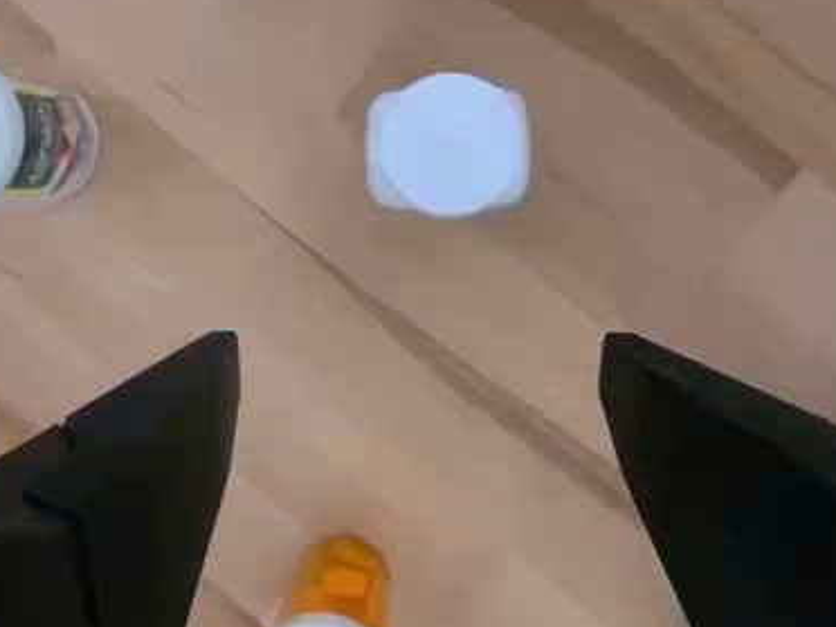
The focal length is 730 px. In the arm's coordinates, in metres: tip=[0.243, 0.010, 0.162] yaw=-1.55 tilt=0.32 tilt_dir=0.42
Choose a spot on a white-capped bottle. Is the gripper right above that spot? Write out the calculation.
White-capped bottle: at (448, 144)
Where the gripper would land: (443, 255)
Gap right in the picture ≈ 0.002 m
Gap up in the picture ≈ 0.038 m
Picture right, in the arm's axes = (cos(yaw), sin(yaw)) = (cos(-1.55), sin(-1.55)) = (0.021, -1.000)
Picture up, in the arm's axes = (-sin(yaw), cos(yaw)) = (1.000, 0.021)
Move = gap right * picture right + gap up * picture up = 0.002 * (0.021, -1.000) + 0.038 * (1.000, 0.021) = (0.038, -0.001) m
Target = tip + move = (0.243, 0.010) + (0.038, -0.001) = (0.281, 0.009) m
Distance to move = sqrt(0.038^2 + (-0.001)^2) = 0.038 m
Lined up (within 0.02 m)? 0.038 >= 0.02, so no
